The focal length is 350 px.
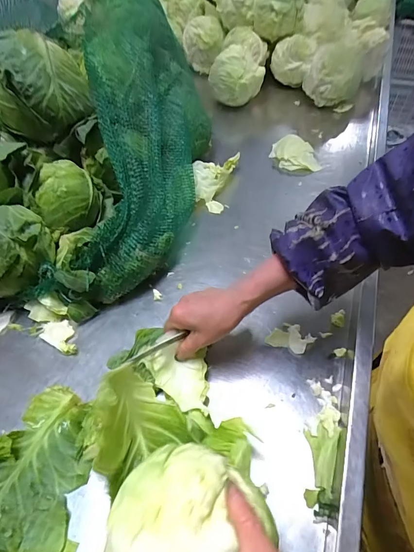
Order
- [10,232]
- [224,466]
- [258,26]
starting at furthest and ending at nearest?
[258,26] → [10,232] → [224,466]

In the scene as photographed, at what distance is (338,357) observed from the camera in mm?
478

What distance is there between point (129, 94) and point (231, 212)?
26.3 cm

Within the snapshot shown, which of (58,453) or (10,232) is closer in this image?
(58,453)

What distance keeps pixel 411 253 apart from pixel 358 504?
0.252m

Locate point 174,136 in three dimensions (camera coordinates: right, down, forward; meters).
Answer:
(-0.055, -0.237, 0.593)

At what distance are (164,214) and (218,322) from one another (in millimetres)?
236

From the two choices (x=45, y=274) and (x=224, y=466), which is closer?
(x=224, y=466)

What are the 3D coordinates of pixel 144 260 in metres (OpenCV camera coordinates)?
(-0.093, -0.023, 0.517)

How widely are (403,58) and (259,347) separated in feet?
6.921

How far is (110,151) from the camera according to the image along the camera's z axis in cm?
54.0

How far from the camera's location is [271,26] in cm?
90.2

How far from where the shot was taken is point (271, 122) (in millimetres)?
901

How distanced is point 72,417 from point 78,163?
0.444 m

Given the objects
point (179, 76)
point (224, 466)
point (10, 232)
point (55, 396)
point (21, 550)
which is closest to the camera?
point (224, 466)

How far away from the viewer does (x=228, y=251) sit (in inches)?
23.69

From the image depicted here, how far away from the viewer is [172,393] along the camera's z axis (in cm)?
42.5

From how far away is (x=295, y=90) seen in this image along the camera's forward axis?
3.158 feet

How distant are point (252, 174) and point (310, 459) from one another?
53.2 centimetres

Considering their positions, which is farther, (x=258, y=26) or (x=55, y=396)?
(x=258, y=26)

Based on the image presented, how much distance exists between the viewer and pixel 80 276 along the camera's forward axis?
1.565 feet

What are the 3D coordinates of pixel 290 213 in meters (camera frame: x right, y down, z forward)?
(0.157, -0.118, 0.651)

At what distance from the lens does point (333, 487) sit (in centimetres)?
37.8
